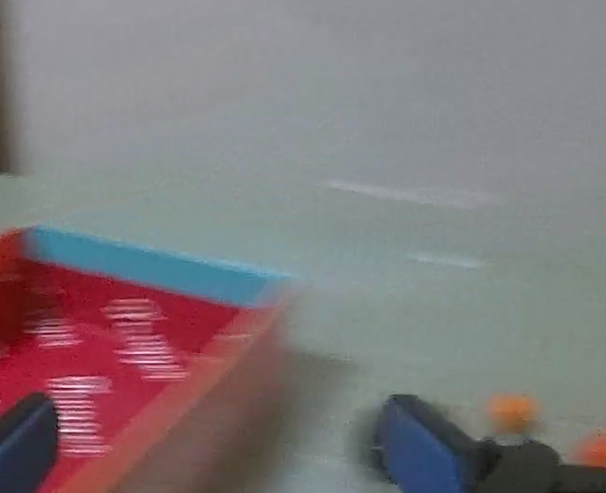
Along the viewing direction, how far away is the point at <524, 354>?
1: 367 millimeters
2: 246 millimeters
Answer:
1: 367 millimeters
Along the viewing direction, how far away is the point at <320, 450>?
1: 193 millimeters
2: 292 millimeters
Answer:
2: 292 millimeters
Along the viewing direction, how far away is the point at <253, 93>?
1: 2225 millimeters
2: 585 millimeters
3: 1141 millimeters
Answer:
2: 585 millimeters
